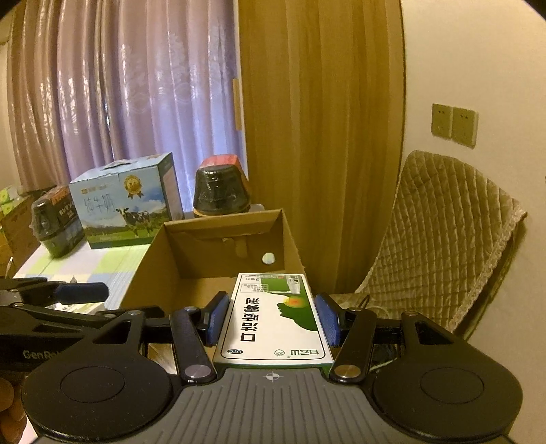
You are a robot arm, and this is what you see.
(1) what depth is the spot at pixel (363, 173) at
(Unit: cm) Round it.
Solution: I'd say 78 cm.
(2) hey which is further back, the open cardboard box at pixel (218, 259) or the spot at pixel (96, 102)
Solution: Looks like the spot at pixel (96, 102).
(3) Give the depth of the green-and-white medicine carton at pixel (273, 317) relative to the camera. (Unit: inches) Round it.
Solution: Roughly 4 in from the viewpoint.
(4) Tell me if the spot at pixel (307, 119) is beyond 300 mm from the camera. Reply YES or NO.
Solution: YES
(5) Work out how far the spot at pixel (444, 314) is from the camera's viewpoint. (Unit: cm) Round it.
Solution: 49 cm from the camera.
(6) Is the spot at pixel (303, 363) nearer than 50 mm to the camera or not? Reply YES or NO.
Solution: NO
